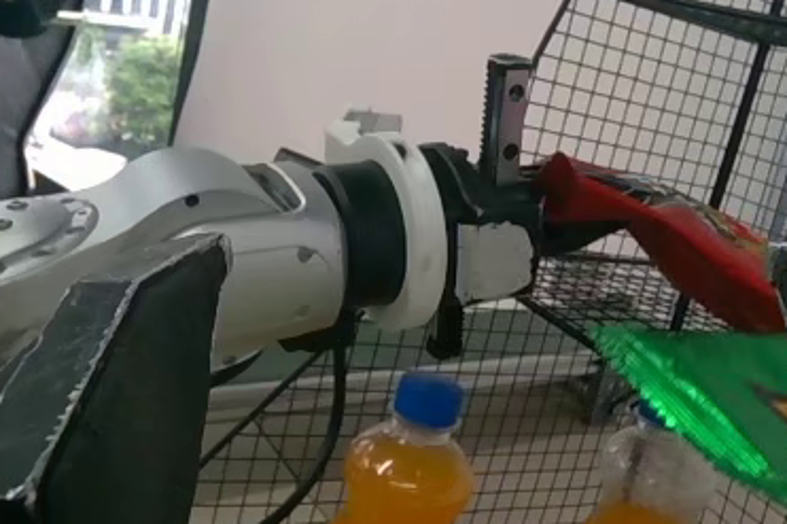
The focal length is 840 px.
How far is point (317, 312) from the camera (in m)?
0.266
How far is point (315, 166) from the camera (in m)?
0.281
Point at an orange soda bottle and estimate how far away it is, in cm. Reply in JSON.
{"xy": [410, 478], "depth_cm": 34.5}
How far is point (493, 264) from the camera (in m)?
0.298
